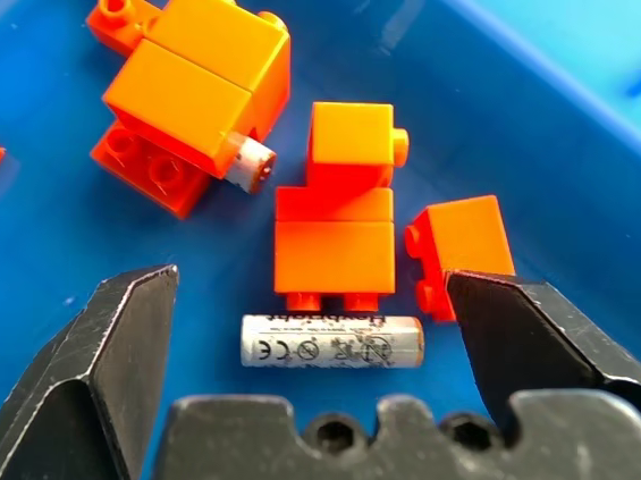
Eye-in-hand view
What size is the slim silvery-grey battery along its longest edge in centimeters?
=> 4.7 centimetres
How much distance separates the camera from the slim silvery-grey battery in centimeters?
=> 11.5 centimetres
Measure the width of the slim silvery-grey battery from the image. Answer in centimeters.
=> 1.3 centimetres
